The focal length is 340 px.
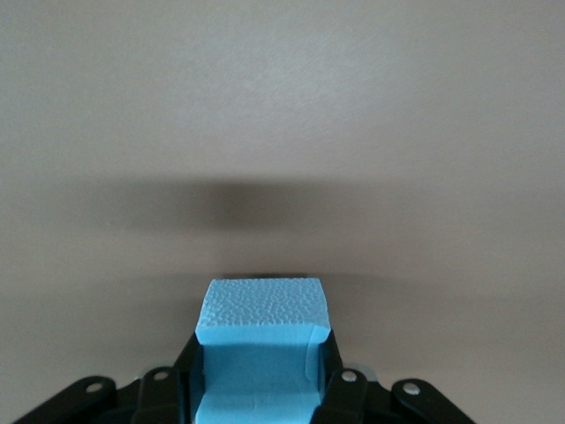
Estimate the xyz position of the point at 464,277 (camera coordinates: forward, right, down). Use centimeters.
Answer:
(21.5, 11.4, 3.9)

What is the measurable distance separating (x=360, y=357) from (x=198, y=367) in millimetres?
128

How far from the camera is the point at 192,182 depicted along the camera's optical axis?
19.2 centimetres

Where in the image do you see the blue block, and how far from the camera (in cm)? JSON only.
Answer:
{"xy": [265, 307], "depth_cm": 15.2}

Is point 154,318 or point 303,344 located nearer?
point 303,344

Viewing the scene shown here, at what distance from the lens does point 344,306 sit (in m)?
0.215

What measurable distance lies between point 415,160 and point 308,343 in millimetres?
119

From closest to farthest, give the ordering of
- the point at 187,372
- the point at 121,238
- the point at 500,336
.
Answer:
the point at 187,372
the point at 121,238
the point at 500,336

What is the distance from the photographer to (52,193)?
189 millimetres

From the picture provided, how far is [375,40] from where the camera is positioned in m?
0.179

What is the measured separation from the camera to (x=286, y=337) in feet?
0.466

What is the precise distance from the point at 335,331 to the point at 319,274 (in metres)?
0.042

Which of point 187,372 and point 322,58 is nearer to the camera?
point 187,372

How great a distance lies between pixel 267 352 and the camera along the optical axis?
0.143m

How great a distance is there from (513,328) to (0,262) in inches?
12.70

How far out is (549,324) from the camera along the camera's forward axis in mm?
227

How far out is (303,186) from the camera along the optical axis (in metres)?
0.196

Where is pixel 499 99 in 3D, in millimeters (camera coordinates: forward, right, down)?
(190, 120, -65)
